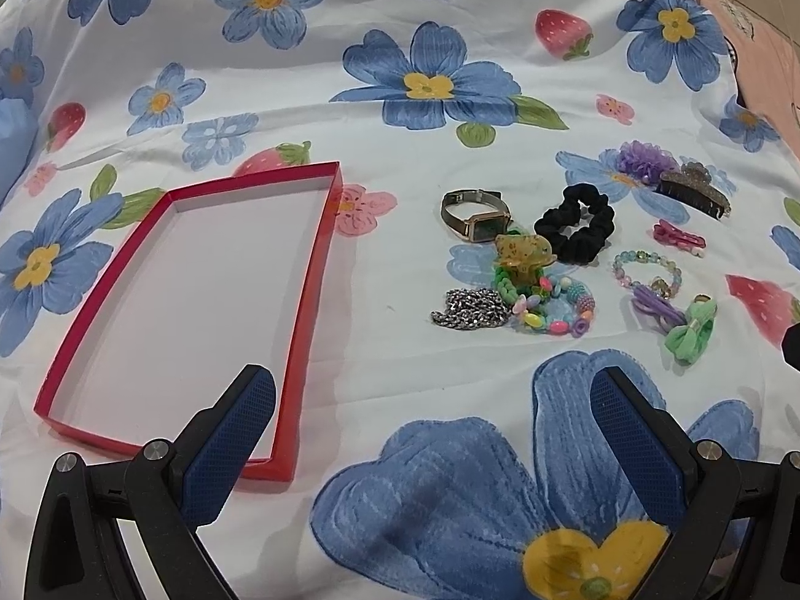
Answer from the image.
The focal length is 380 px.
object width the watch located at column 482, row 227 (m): 0.058
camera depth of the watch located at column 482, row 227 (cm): 30.7
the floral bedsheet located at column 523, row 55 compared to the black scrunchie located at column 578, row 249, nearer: black scrunchie
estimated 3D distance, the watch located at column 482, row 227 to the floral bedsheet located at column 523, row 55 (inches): 17.7
